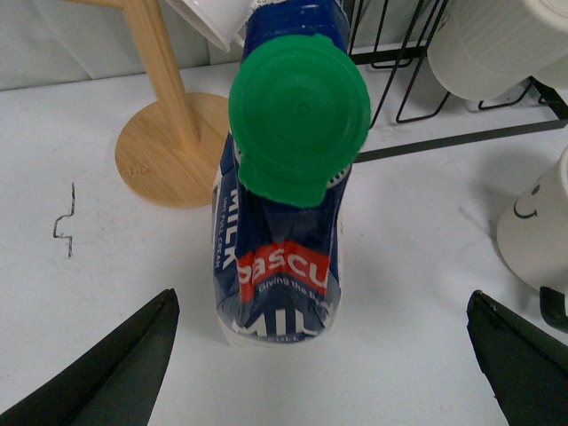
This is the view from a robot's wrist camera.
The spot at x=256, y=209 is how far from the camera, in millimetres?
88
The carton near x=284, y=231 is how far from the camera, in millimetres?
91
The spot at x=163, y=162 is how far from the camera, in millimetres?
300
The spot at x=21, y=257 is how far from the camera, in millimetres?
272
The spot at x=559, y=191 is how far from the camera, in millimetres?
211
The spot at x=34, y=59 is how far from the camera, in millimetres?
321
